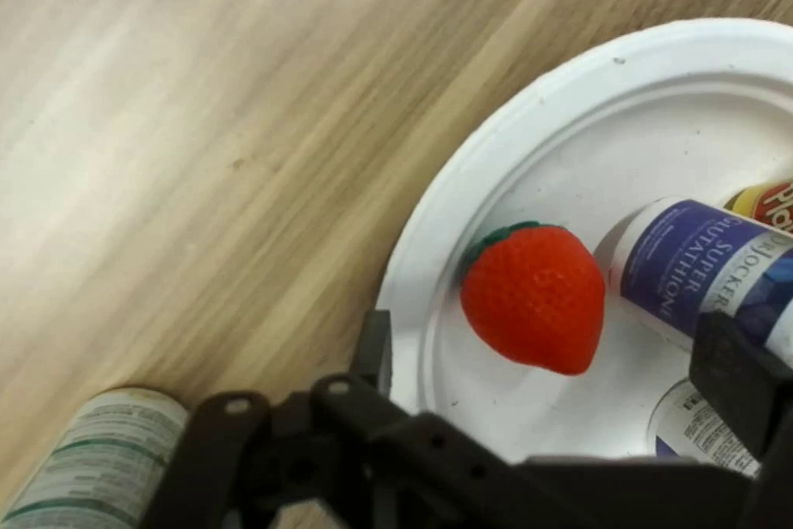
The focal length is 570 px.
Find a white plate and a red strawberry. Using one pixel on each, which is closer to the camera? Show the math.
White plate: pixel (705, 107), depth ≈ 19.2 cm
Red strawberry: pixel (532, 281), depth ≈ 16.4 cm
Depths: 16.4 < 19.2
Closer: red strawberry
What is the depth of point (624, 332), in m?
0.22
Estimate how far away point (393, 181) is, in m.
0.18
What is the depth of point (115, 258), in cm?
17.5
